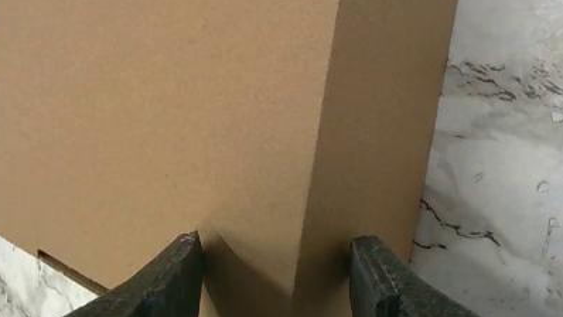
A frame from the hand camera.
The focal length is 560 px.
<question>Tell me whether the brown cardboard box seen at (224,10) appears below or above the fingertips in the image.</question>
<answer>In the image, the brown cardboard box seen at (224,10) is above the fingertips.</answer>
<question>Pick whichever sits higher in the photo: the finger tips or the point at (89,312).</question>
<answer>The finger tips are higher in the photo.</answer>
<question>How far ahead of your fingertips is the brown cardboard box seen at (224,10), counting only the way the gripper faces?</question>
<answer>0.05 metres more.</answer>
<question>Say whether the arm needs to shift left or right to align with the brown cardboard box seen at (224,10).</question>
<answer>Looks like left.</answer>
